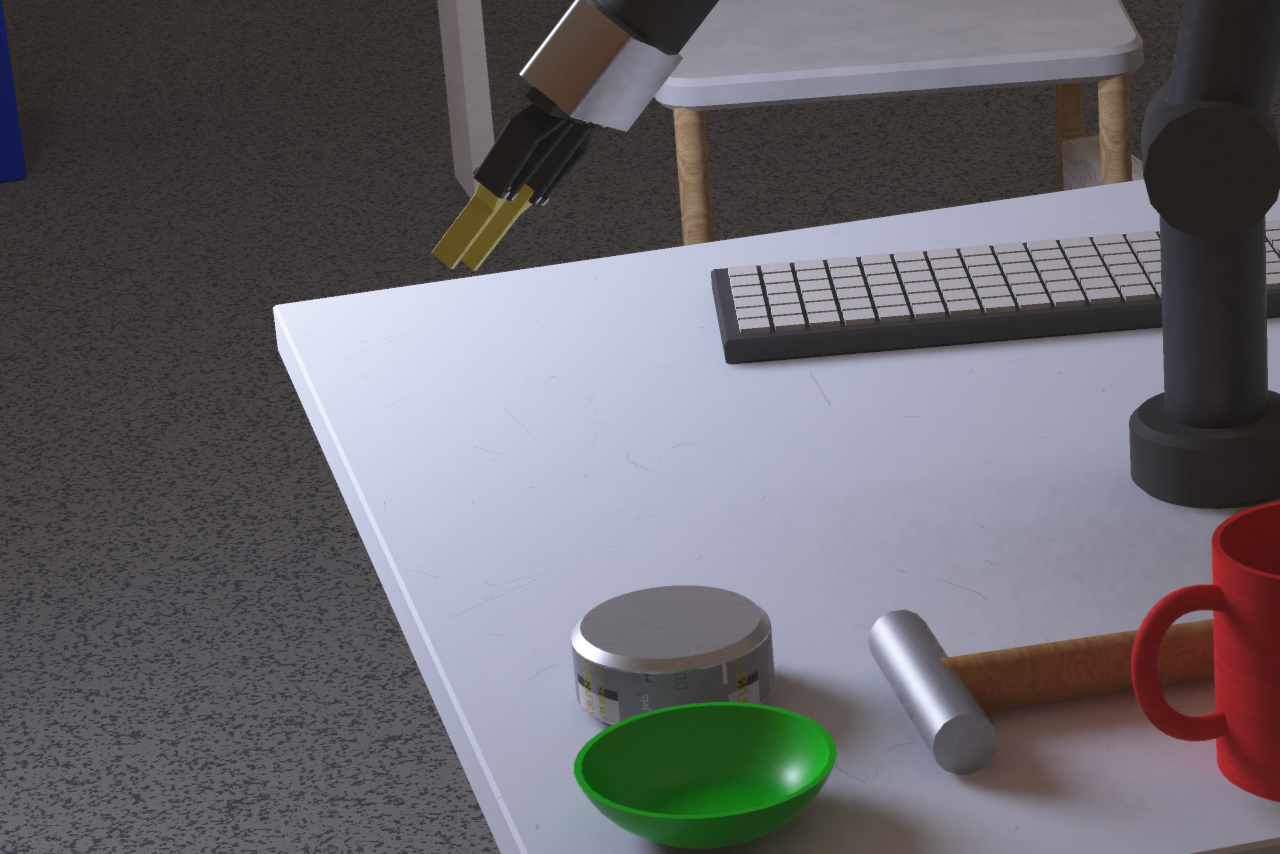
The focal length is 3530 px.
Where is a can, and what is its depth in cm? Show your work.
Position in the image: (671, 651)
Edge pixels: (573, 665), (771, 636)
Size in the image = √((771 - 573)² + (665 - 636)²) = 200 px
Real size ≈ 8.4 cm
Depth = focal length × real size / size in the image = 3530 × 8.4 / 200 = 148.3 cm
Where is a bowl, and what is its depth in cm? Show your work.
Position in the image: (706, 772)
Edge pixels: (575, 775), (829, 775)
Size in the image = 829 - 575 = 254 px
Real size ≈ 10.1 cm
Depth = focal length × real size / size in the image = 3530 × 10.1 / 254 = 140.4 cm
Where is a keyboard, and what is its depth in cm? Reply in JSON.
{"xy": [949, 296], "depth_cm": 192.7}
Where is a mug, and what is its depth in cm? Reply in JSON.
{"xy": [1236, 652], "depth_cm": 136.6}
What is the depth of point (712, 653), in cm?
146.2
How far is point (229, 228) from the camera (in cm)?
442.3
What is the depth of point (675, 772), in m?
1.422
